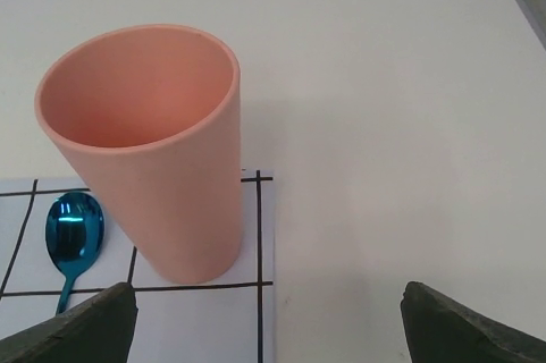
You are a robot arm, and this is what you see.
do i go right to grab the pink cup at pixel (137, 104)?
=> No
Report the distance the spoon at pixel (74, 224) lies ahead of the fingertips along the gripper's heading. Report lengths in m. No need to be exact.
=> 0.10
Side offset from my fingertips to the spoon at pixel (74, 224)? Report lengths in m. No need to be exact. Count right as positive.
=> -0.12
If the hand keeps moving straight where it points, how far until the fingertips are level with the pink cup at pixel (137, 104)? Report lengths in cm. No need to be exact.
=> 12
